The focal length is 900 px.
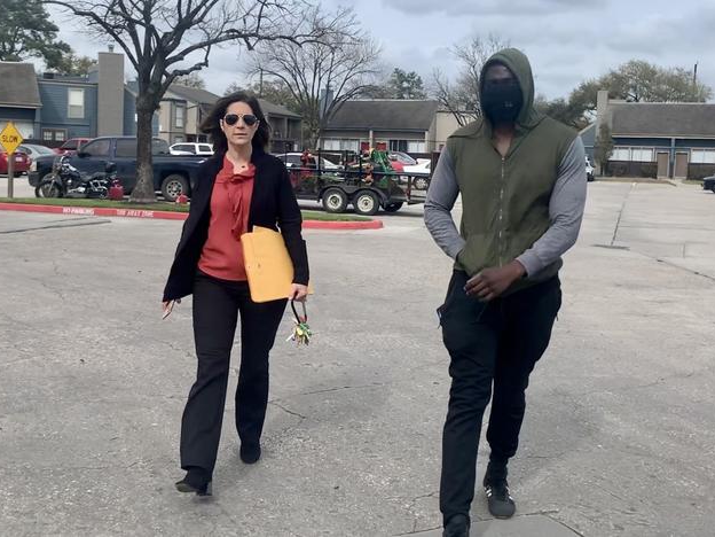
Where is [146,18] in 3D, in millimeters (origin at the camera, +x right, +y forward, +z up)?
(-4880, 20818, 5755)

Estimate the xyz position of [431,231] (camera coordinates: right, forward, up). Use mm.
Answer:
(312, 3781, 157)

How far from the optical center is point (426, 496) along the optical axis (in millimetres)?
4284

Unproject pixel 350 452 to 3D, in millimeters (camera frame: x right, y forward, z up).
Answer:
(-40, 4845, -992)

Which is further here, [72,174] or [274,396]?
[72,174]

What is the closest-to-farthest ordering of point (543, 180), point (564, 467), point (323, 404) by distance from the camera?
point (543, 180)
point (564, 467)
point (323, 404)

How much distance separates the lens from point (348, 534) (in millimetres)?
3843

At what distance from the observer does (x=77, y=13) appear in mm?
20672

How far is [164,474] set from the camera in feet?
14.6

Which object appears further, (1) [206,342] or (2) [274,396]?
(2) [274,396]

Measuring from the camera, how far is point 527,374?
155 inches

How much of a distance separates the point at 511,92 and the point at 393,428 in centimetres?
240

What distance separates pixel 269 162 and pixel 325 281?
645 cm

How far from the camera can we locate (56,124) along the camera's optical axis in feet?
194

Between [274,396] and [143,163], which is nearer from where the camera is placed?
[274,396]

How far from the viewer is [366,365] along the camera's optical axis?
680 centimetres

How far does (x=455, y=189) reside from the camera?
3.82 meters

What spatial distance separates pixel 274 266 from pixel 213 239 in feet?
1.03

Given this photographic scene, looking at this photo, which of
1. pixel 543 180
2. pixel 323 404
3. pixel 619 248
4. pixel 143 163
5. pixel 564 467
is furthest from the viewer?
pixel 143 163

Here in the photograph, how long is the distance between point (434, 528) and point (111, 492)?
1.52 m

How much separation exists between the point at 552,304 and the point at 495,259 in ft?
1.27

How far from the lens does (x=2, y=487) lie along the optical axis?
4.23 m

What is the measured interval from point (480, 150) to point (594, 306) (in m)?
6.58
